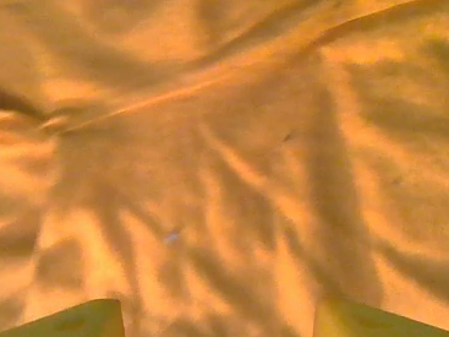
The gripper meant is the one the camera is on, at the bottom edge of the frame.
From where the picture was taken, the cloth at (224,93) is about 7.6 inches away.
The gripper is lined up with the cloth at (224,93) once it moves 0.1 inches to the right and 0.2 inches up.
